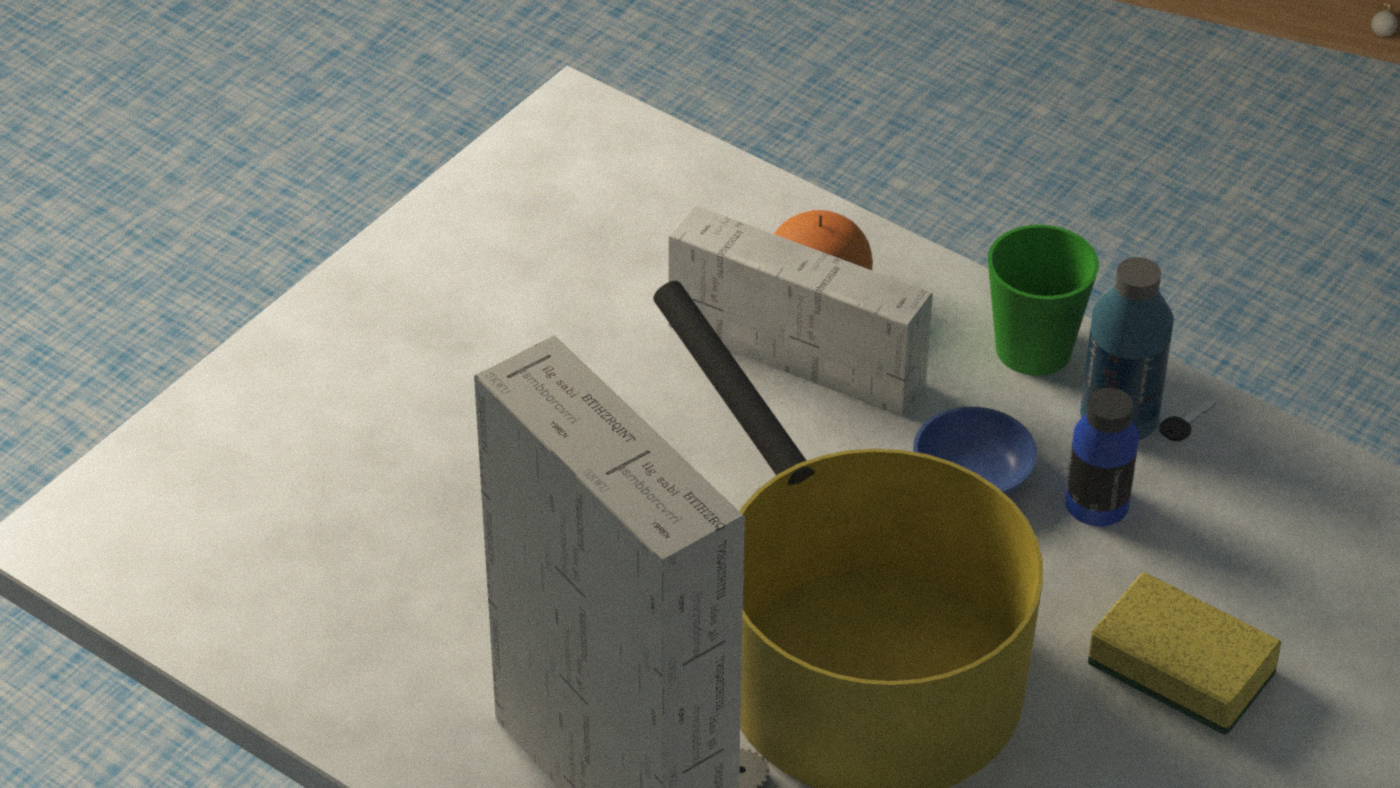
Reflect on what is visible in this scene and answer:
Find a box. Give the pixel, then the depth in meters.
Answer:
[805,309], 2.227 meters

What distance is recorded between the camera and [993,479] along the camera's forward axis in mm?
2199

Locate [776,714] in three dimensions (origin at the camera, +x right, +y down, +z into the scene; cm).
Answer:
(4.8, 20.0, 198.5)

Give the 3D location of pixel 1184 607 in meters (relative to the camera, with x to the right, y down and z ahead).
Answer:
(0.316, 0.139, 2.078)

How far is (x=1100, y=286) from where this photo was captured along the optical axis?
3411mm

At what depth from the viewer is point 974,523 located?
2072 millimetres

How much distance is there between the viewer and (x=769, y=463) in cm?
206.5

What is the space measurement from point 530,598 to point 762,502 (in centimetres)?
20.2

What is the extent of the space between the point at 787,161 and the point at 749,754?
1.618m

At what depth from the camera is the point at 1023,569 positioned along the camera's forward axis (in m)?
2.035

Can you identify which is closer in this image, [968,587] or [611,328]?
[968,587]

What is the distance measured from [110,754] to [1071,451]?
1164 mm

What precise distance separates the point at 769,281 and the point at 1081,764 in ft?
1.380

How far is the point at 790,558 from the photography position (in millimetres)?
2104

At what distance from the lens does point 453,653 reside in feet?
6.854

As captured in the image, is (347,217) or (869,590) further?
(347,217)

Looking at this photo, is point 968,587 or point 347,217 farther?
point 347,217

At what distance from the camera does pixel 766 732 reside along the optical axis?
2007mm
